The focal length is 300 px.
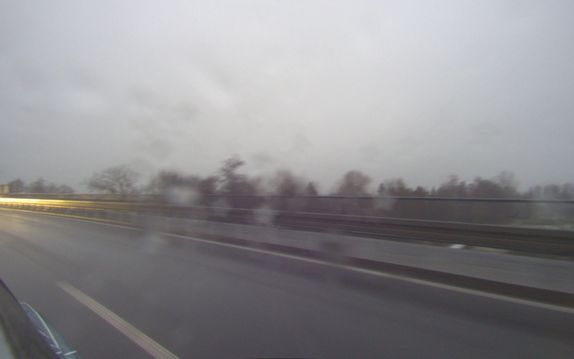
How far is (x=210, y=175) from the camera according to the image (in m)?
32.2

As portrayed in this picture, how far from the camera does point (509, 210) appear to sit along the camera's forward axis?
17.5ft

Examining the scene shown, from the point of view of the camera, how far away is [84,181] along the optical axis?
54175mm

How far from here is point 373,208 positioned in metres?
6.67

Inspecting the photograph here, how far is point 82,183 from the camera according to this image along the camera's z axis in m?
54.3

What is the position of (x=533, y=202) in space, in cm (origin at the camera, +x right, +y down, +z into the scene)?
(429, 39, 511)

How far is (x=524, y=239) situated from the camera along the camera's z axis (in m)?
4.24

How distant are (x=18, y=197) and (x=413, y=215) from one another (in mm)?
31915

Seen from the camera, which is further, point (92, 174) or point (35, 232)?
point (92, 174)

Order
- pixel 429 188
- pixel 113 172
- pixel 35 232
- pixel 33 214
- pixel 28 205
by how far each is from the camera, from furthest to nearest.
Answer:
1. pixel 113 172
2. pixel 28 205
3. pixel 33 214
4. pixel 35 232
5. pixel 429 188

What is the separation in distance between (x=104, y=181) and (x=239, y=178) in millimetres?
33626

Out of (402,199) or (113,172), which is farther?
(113,172)

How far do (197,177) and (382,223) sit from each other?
77.0 m

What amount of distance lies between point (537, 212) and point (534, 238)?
128 cm

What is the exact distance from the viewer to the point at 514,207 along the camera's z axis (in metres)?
5.22

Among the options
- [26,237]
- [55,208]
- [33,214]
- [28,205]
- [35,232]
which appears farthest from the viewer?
[28,205]

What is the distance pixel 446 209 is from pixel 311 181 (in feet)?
102

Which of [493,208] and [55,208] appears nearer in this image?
[493,208]

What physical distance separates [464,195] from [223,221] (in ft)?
25.0

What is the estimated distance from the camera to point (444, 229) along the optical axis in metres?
4.93

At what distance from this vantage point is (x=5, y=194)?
2390cm

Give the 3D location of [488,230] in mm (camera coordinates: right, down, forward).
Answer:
(3107, 767, 4489)

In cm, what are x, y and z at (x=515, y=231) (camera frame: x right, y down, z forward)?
(336, 75, 430)
